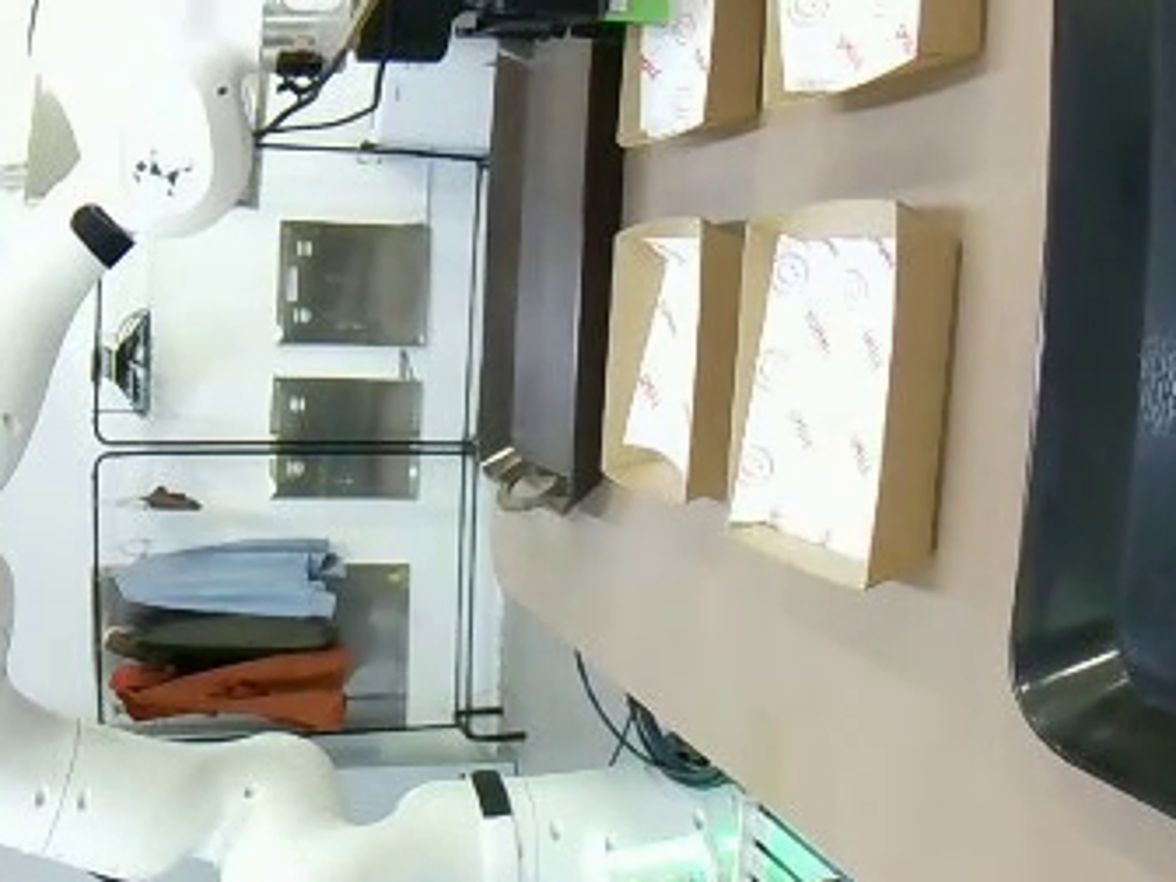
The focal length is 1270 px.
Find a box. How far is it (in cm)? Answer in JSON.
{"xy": [838, 421], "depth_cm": 49.2}
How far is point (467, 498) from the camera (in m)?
4.227
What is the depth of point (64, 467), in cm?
380.3
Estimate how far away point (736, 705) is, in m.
0.635
